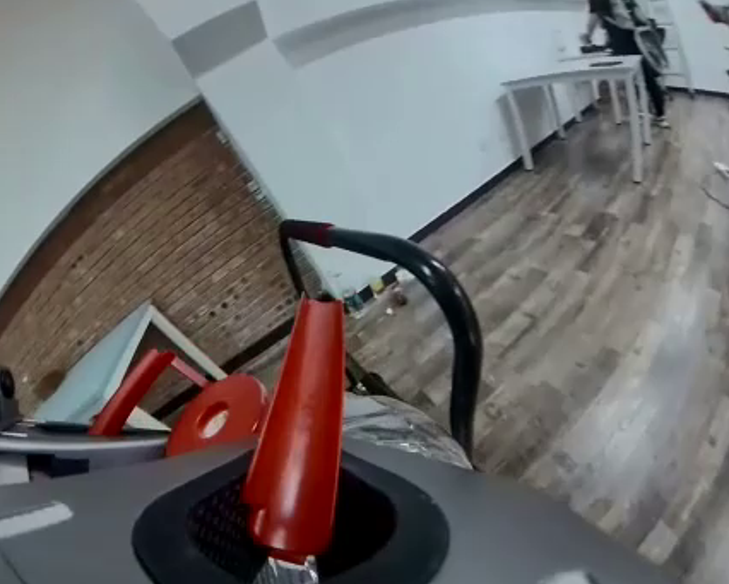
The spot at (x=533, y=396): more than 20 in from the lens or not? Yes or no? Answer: Yes.
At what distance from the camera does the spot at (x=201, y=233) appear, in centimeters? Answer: Approx. 114.9 cm.
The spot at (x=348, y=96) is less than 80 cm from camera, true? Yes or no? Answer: No.
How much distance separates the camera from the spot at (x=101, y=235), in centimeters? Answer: Approx. 87.3 cm.
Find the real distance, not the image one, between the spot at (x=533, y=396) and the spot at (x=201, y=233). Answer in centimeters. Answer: Approx. 159.5 cm.
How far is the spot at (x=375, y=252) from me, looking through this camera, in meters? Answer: Approx. 0.259 m.
